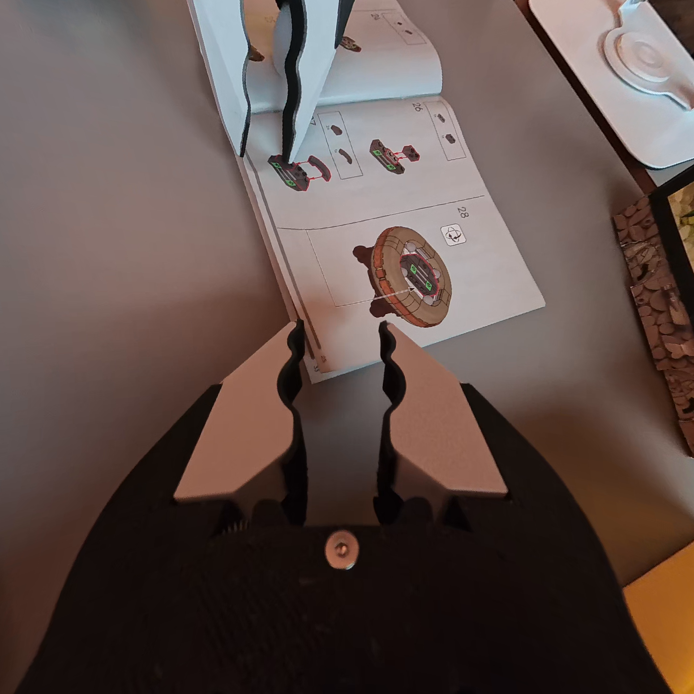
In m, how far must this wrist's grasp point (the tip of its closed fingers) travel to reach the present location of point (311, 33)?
0.159

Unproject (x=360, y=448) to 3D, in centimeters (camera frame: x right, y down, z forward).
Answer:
(0.8, 5.7, 16.5)

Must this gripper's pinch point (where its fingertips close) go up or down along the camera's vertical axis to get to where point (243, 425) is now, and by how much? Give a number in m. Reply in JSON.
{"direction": "down", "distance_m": 0.034}

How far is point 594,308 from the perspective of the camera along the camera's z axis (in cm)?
21.5

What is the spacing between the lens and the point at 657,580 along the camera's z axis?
0.162 metres

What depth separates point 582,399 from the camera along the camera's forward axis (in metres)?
0.195

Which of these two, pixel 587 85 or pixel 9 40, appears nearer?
pixel 9 40

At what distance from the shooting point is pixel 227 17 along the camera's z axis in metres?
0.139

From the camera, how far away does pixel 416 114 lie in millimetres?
231

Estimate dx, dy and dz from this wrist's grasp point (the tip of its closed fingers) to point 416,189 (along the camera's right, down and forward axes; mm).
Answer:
(53, -103, 62)

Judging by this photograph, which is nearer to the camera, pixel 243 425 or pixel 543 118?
pixel 243 425

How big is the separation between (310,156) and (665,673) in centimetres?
32.0

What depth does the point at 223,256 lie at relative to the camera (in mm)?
178

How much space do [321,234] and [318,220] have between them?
10 mm

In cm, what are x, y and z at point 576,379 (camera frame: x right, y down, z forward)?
(15.6, 2.2, 19.8)

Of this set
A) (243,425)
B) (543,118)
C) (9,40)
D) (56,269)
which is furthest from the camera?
(543,118)

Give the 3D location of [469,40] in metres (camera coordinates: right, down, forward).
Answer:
(0.112, -0.280, 0.266)

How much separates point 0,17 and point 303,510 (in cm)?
36.9

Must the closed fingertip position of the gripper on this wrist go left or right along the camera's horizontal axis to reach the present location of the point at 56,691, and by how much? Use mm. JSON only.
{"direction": "left", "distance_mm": 38}

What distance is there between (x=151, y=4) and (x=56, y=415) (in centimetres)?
29.6

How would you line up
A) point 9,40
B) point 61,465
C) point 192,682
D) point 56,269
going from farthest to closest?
point 9,40 → point 56,269 → point 61,465 → point 192,682

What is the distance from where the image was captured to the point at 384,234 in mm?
201

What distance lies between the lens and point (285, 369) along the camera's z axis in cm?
10.0

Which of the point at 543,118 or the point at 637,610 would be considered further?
the point at 543,118

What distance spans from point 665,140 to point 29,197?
50.2 cm

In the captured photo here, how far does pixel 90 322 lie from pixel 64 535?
0.336 ft

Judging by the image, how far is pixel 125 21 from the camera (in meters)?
0.208
